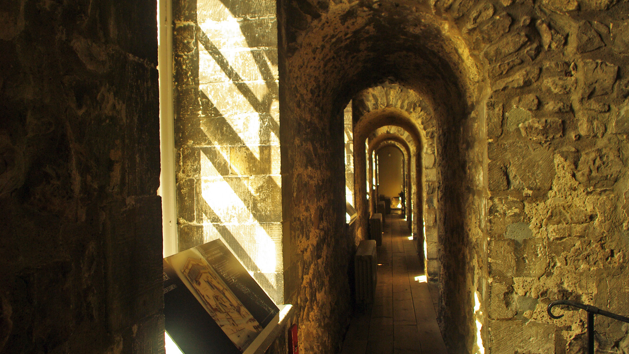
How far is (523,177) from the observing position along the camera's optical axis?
102 inches

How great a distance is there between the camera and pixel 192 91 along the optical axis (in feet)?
8.42

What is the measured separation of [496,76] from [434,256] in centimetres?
491

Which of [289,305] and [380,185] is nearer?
[289,305]

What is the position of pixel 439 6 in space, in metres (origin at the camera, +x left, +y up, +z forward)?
(-0.73, 1.00, 2.58)

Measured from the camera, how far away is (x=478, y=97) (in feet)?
9.37

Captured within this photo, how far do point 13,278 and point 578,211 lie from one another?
271cm

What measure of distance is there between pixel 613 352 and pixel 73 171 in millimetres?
2911

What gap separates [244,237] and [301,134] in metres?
0.93

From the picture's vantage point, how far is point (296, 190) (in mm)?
3010

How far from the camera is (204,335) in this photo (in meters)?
1.67

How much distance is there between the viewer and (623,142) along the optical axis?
2.51 metres

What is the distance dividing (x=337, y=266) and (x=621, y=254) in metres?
2.73

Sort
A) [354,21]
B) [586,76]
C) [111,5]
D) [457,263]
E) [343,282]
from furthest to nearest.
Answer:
[343,282], [457,263], [354,21], [586,76], [111,5]

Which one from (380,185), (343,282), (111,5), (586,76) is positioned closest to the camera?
(111,5)

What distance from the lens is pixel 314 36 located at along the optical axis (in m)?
2.89

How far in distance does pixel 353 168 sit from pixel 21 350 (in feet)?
25.0

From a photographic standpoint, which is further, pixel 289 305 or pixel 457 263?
pixel 457 263

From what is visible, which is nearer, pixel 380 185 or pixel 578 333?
pixel 578 333

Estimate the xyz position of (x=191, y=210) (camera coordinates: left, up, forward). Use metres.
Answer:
(0.73, -0.20, 2.59)

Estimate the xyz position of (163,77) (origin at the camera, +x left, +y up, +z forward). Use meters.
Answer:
(0.88, 0.58, 2.52)

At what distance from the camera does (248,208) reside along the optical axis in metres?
2.57

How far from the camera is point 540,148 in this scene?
8.43 ft
